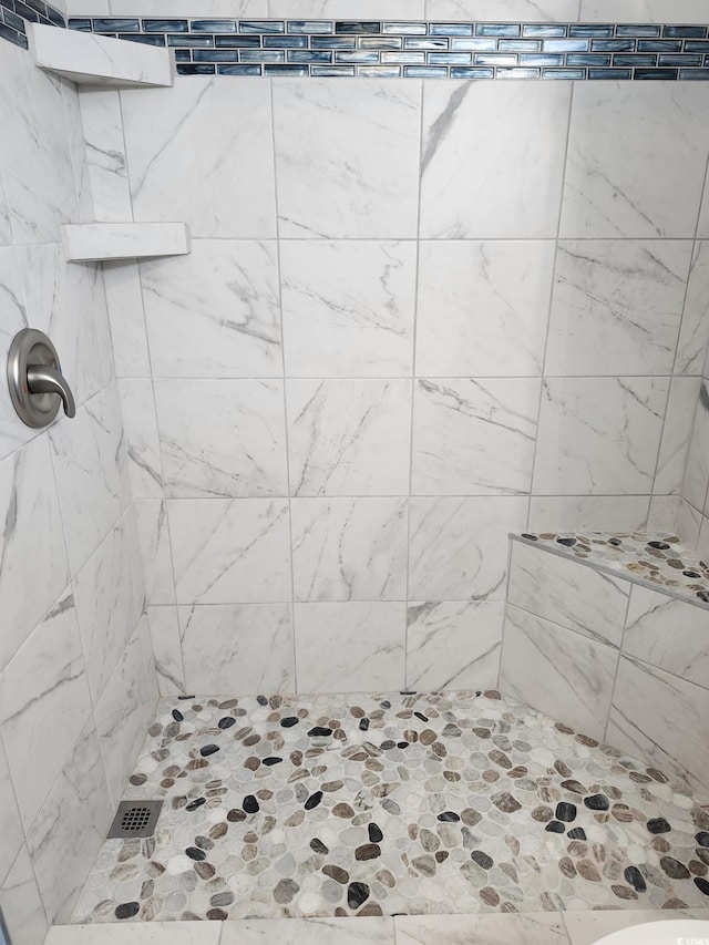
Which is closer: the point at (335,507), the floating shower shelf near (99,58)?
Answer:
The floating shower shelf near (99,58)
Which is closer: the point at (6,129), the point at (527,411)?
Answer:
The point at (6,129)
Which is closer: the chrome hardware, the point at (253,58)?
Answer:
The chrome hardware
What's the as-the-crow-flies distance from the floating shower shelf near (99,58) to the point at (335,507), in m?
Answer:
About 1.03 m
